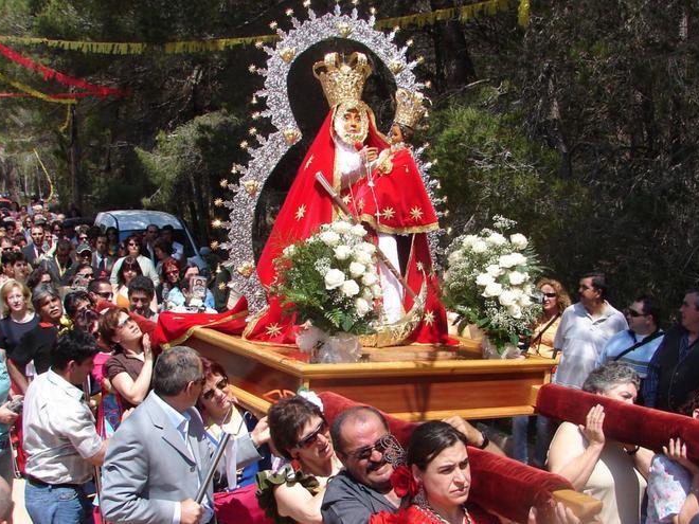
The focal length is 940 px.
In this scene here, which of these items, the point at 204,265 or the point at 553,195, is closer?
the point at 553,195

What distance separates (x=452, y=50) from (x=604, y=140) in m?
3.05

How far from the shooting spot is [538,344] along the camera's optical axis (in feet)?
24.1

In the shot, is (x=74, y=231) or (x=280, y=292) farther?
(x=74, y=231)

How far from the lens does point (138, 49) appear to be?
14362 millimetres

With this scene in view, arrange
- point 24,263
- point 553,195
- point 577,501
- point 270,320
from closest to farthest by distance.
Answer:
1. point 577,501
2. point 270,320
3. point 553,195
4. point 24,263

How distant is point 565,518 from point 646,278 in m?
6.24

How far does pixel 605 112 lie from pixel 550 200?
6.10 ft

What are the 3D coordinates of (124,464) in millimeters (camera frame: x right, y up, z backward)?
(-836, -751, -3483)

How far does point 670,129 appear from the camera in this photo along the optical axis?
926cm

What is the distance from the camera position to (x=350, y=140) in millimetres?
7078

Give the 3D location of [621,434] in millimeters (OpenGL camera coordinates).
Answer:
(1089, -692, -3748)

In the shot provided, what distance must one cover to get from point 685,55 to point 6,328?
6.19 m

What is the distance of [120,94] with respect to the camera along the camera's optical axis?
19606mm

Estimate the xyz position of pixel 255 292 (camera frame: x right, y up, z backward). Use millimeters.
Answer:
(-699, -229, -6988)

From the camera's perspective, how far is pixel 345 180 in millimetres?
7008

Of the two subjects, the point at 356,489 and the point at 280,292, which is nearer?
the point at 356,489

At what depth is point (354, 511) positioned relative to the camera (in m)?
3.00

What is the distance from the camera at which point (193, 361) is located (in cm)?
368

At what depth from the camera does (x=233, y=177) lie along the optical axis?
60.3 feet

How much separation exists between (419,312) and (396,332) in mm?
249

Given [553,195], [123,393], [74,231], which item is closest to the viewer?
[123,393]

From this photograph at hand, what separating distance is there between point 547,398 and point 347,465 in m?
1.47
